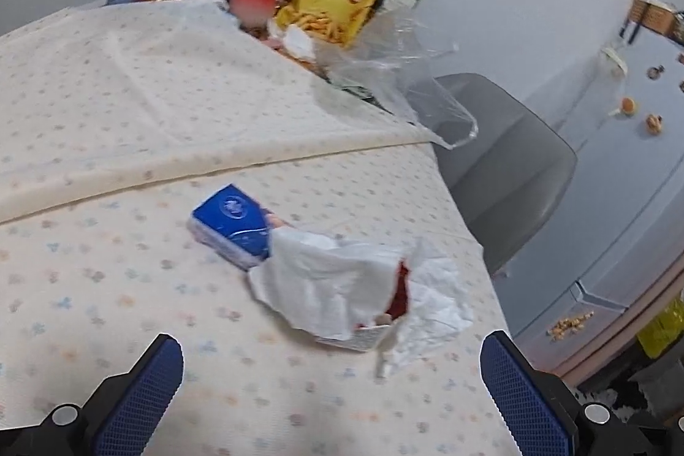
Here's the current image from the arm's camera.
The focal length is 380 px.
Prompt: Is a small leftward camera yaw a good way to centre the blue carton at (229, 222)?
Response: yes

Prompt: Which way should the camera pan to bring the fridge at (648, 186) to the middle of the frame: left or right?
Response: right

